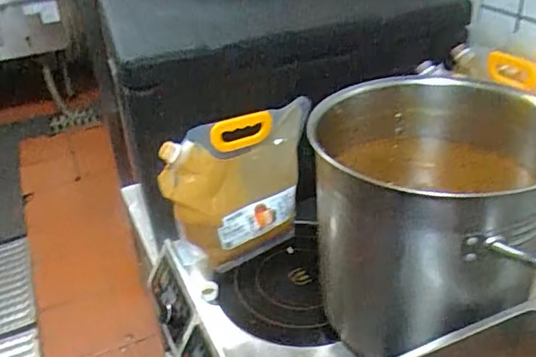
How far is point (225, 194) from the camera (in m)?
0.859
